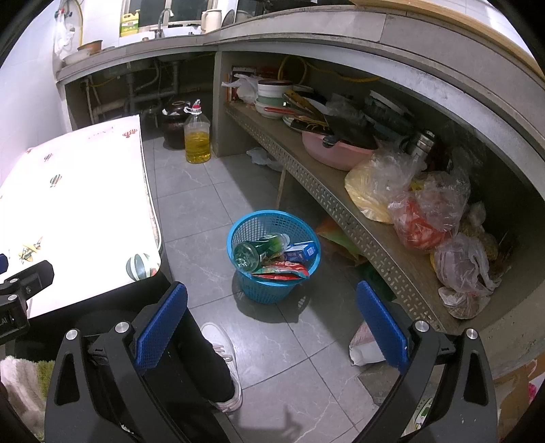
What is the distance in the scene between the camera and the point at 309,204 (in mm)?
1006

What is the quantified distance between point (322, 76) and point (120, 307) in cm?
126.2

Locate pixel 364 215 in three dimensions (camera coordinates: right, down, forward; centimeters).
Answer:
(21.6, -2.1, 44.5)

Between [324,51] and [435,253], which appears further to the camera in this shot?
[435,253]

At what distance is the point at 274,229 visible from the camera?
668 mm

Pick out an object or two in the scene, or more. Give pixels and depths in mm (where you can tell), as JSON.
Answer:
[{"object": "long perforated shelf", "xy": [340, 208], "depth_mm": 477}, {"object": "blue plastic basket", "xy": [272, 290]}, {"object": "small blue carton", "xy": [301, 251], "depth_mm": 527}, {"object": "red snack wrapper", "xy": [284, 272], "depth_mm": 462}, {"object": "green plastic bottle", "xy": [260, 249], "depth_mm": 479}, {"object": "pink pan", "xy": [331, 152]}]

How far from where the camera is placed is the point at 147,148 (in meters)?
1.271

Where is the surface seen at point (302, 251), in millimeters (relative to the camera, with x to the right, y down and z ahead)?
(82, 67, 522)

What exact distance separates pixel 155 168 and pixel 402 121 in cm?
127.9

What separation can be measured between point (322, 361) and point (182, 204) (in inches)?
33.97

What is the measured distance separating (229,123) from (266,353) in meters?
1.142

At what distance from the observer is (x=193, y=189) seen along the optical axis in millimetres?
1001

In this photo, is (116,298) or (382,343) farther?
(116,298)

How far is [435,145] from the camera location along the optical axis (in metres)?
0.497

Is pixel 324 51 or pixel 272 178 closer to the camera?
pixel 324 51

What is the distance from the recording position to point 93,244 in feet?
0.593

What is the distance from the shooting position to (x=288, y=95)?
587mm

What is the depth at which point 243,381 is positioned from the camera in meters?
0.469
